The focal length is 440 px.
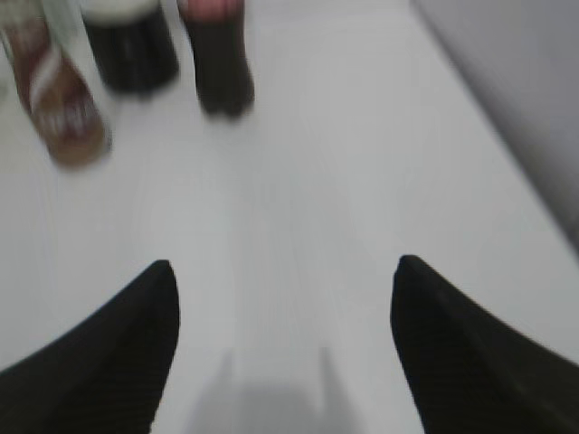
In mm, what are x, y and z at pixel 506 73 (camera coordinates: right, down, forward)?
(255, -151, 533)

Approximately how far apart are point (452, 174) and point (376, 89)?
167 mm

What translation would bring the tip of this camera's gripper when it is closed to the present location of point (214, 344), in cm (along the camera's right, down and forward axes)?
(-6.0, 9.0, 23.7)

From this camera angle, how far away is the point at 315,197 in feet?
1.494

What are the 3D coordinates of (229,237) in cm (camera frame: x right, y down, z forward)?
(-6.0, 3.5, 42.6)

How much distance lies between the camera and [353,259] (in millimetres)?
405

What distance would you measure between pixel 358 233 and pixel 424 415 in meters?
0.325

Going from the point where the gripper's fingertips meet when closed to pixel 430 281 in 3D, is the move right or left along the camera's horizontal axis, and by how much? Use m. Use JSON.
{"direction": "right", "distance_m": 0.033}

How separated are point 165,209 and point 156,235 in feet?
0.107

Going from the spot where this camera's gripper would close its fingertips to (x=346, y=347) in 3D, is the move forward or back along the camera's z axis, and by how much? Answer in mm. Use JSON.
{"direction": "forward", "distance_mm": 232}

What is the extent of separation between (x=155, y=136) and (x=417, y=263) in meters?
0.462

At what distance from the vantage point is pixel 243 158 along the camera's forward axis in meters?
0.495

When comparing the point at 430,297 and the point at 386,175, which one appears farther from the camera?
the point at 386,175

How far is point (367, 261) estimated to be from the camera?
40.3cm

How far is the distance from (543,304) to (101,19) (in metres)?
0.525

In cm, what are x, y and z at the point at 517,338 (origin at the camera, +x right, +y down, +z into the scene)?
(4.0, 2.4, 7.9)

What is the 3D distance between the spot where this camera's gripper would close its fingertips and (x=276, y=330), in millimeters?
257

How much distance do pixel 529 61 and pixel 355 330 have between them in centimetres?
36.1

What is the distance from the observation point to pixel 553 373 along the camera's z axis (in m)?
0.069

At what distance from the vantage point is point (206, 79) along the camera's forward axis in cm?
50.1

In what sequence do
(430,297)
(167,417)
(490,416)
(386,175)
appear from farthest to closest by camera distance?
(386,175) → (167,417) → (430,297) → (490,416)

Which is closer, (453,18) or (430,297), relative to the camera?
(430,297)

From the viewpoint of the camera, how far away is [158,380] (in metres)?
0.106

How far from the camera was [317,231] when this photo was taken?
1.400 feet

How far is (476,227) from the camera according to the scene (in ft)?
1.394

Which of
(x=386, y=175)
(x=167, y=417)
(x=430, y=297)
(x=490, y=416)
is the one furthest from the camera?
(x=386, y=175)

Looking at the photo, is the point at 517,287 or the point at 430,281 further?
the point at 517,287
